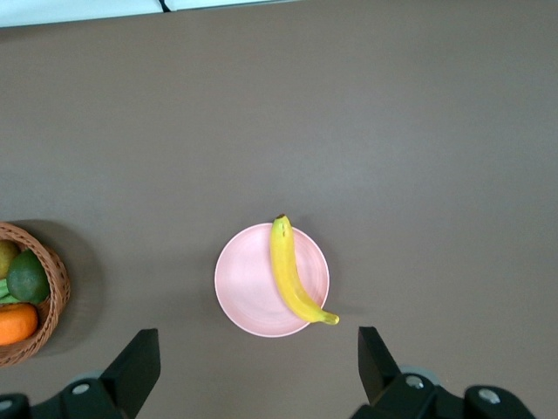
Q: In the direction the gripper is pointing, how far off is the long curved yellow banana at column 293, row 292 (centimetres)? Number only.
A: 37.6
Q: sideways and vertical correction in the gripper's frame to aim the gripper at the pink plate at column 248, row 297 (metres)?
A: 0.042 to the left, 0.140 down
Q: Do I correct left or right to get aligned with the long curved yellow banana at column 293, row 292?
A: right
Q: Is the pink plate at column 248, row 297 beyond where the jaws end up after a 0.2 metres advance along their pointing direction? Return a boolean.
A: True
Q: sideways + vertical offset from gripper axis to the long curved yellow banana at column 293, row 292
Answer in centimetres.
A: 3.4 to the right, 11.8 down
